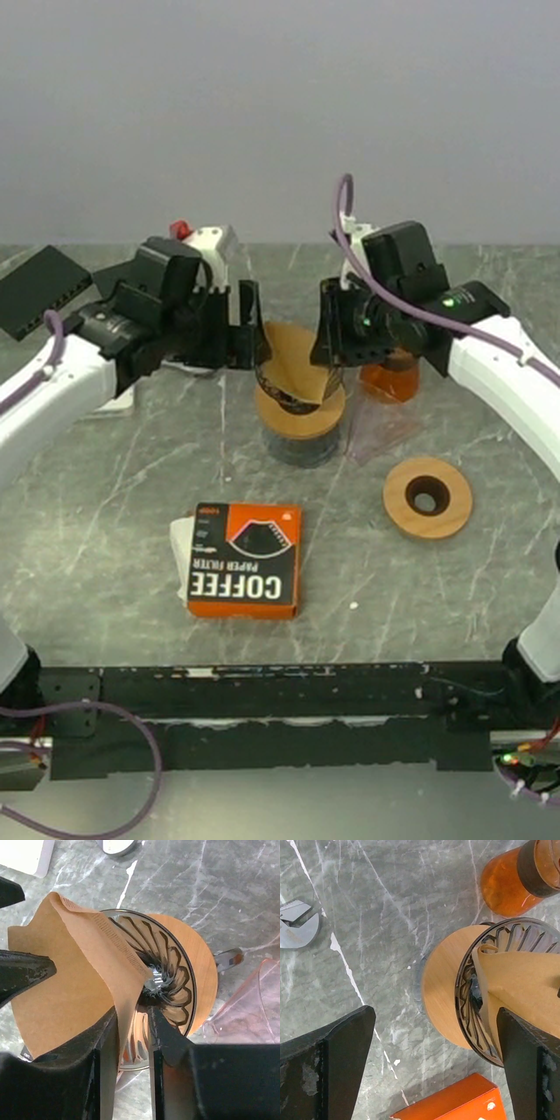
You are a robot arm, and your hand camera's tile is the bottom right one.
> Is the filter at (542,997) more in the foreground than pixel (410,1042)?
Yes.
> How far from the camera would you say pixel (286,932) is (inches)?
About 10.9 in.
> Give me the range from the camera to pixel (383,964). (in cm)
About 32.0 cm.
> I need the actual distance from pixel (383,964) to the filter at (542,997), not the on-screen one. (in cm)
About 21.1 cm.
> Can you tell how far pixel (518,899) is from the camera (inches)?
About 12.0 in.
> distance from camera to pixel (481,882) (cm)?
About 34.8 cm.
